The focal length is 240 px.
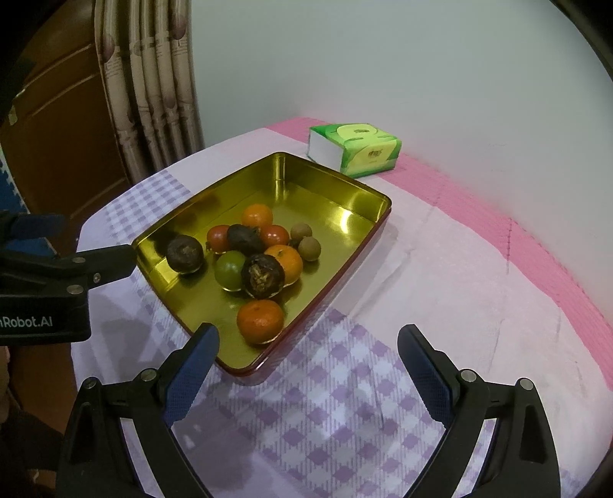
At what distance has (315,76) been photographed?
0.46 m

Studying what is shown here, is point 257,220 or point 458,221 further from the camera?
point 458,221

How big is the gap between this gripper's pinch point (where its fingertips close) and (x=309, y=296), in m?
0.10

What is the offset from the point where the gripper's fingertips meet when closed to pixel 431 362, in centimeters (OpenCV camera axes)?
(4.6, 0.3, -5.5)

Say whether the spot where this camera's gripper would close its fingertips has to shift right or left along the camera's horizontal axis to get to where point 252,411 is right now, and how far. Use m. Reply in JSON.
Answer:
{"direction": "left", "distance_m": 0.045}

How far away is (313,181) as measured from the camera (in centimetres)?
30.9

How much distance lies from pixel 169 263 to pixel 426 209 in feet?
1.17

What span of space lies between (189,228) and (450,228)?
14.07 inches

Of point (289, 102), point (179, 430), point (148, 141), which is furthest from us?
point (148, 141)

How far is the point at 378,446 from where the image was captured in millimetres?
139

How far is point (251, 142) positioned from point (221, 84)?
54.6cm

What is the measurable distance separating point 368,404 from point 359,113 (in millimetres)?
558

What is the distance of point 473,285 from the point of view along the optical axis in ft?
0.80

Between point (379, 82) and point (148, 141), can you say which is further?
point (148, 141)

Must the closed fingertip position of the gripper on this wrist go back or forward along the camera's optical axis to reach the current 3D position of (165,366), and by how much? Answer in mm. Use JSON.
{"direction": "back", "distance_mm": 60}

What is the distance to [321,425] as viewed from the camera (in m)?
0.15

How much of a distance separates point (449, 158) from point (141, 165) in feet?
3.85

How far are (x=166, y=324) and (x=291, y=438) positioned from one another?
0.15 meters

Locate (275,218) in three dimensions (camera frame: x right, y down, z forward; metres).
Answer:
(-0.041, -0.052, 0.290)

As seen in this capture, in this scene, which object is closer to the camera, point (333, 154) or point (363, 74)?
point (333, 154)

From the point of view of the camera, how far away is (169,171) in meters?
0.36

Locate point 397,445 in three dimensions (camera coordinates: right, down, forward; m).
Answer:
(0.073, 0.151, 0.138)

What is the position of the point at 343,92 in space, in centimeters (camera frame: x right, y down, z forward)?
(8.5, -39.8, 45.3)

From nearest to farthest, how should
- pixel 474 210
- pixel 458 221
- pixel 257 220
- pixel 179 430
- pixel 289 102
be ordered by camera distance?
pixel 179 430
pixel 257 220
pixel 458 221
pixel 474 210
pixel 289 102

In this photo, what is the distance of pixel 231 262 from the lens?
20.4 centimetres

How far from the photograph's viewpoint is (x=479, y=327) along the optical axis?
0.682ft

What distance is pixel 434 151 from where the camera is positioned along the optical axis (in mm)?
404
